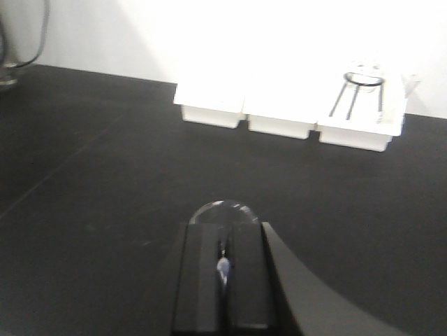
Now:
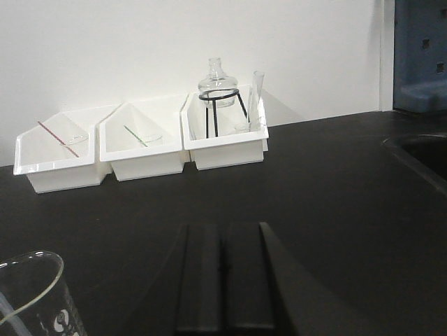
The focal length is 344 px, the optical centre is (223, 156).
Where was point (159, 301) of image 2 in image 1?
on the gripper
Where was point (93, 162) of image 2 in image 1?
[237, 112]
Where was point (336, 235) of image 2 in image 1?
[438, 251]
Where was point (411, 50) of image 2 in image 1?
out of view
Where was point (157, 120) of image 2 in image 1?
[289, 78]
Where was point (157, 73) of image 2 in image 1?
[305, 34]
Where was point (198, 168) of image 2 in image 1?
[320, 140]
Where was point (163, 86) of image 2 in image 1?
[306, 48]
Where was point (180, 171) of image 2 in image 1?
[304, 137]
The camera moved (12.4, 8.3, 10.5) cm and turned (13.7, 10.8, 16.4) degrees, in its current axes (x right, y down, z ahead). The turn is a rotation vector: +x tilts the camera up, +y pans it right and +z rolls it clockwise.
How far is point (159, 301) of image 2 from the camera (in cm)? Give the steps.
Match in image 1: it moves with the camera, so can't triangulate
Depth by eye ≈ 7.6 cm
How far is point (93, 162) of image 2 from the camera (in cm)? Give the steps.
Match in image 1: (237, 112)
Lens distortion: small
Without the rotation = (237, 112) rotated by (-13.7, -10.8, -16.4) degrees = (171, 201)
Shift in x = 171 - 93 = 78 px
Pixels from centre = 171 - 223 = -52 px
Depth = (focal length · move right - pixels from centre · move ahead) / shift = (344 · 12.4 - (-52) · 10.5) / 78 = (4265.6 - (-546)) / 78 = 4811.6 / 78 = 61.7 cm
